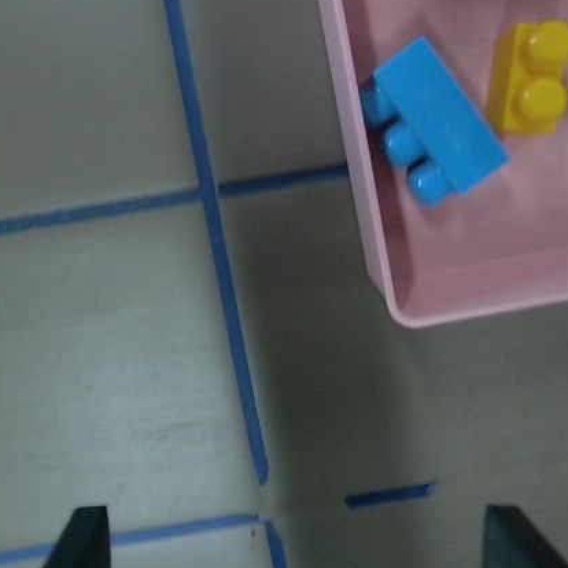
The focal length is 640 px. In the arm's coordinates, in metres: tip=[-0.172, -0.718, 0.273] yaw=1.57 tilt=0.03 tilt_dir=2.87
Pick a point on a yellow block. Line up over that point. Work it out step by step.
Yellow block: pixel (533, 54)
Where the gripper would land: (269, 338)
Gap right in the image ≈ 0.159 m
Gap up in the image ≈ 0.176 m
Image right, in the arm's axes = (cos(yaw), sin(yaw)) = (cos(1.57), sin(1.57)) = (0.001, 1.000)
Image up, in the arm's axes = (-sin(yaw), cos(yaw)) = (-1.000, 0.001)
Move = gap right × image right + gap up × image up = 0.159 × (0.001, 1.000) + 0.176 × (-1.000, 0.001) = (-0.176, 0.159) m
New position = tip + move = (-0.172, -0.718) + (-0.176, 0.159) = (-0.348, -0.559) m
Length of the move = √((-0.176)² + 0.159²) = 0.237 m
Lined up before the move (within 0.02 m)? 0.237 ≥ 0.02, so no
